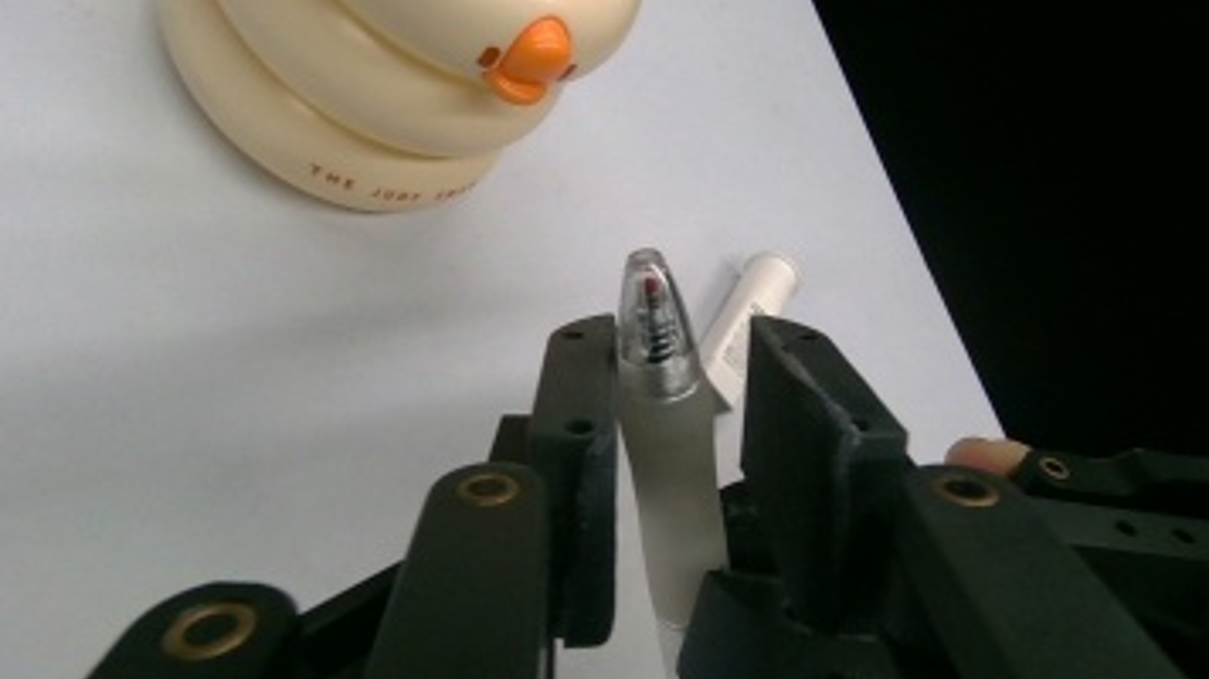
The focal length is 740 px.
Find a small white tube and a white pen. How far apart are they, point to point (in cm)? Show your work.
Small white tube: at (765, 290), depth ≈ 31.8 cm
White pen: at (670, 402), depth ≈ 9.7 cm
Offset across the image ≈ 6.6 cm
Depth offset = 31.8 - 9.7 = 22.1 cm
Distance = sqrt(offset across the image^2 + depth offset^2) = sqrt(6.6^2 + 22.1^2) = 23.1 cm
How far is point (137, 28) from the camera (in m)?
0.194
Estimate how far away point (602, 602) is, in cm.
8.5
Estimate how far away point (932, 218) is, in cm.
62.2
